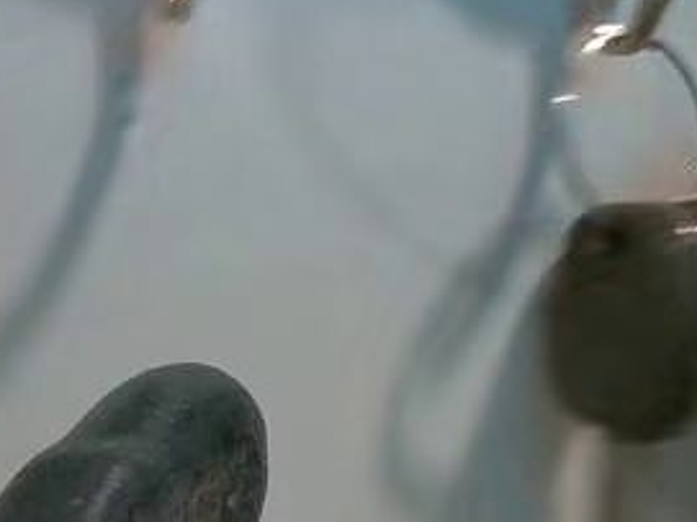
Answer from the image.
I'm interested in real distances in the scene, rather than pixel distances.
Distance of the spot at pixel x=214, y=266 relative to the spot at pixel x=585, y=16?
65 millimetres

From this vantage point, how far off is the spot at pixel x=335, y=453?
150 millimetres

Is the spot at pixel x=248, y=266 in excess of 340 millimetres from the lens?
no

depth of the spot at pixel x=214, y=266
143 millimetres

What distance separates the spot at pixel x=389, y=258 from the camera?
150 millimetres

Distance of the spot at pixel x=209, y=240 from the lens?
143 millimetres

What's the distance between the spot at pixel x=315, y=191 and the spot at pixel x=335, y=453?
37 millimetres

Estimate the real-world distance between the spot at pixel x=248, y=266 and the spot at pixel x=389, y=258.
20 millimetres

